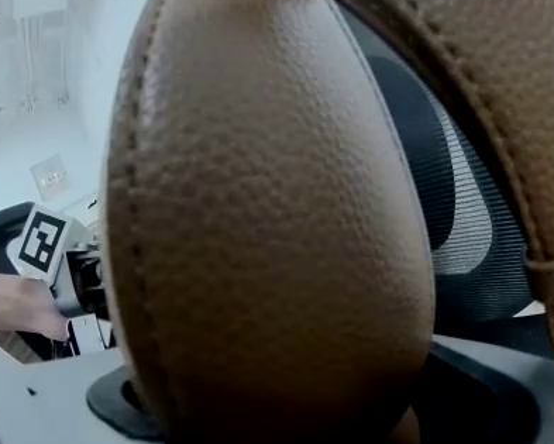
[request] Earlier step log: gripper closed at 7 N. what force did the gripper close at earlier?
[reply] 7 N
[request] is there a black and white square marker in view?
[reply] Yes, on the left
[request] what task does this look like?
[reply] Handling a brown leather-look item
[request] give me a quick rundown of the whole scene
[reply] A brown, grained leather-look item with stitched edges fills the middle of the view, with a matching curved strap-like piece at the upper right. Behind it is a dark mesh surface, and on the left a hand is near a device with a black and white square marker. The surface below is pale, and the room behind has white walls.
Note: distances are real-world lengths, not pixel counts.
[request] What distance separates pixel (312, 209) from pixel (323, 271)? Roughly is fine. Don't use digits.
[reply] Two centimetres
